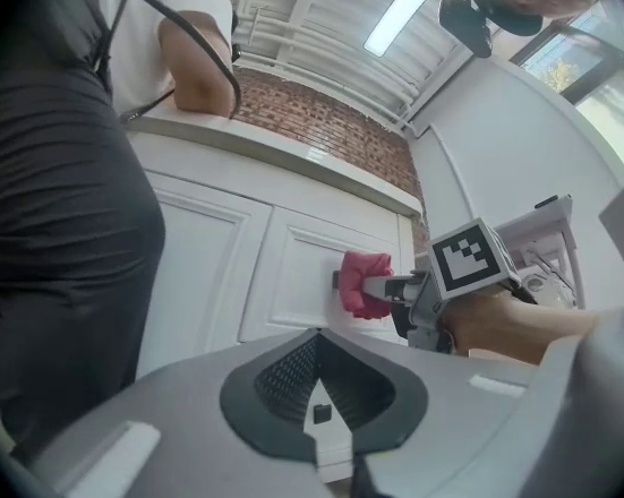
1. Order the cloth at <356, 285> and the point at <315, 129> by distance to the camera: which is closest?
The cloth at <356, 285> is closer to the camera.
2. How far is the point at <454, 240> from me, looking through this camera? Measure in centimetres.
The point at <454, 240> sits about 13.3 cm away.
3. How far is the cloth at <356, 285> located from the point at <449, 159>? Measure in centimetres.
It comes to 169.5 cm.
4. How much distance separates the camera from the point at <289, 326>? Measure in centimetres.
I'd estimate 23.8 cm.
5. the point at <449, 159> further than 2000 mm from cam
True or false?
False.
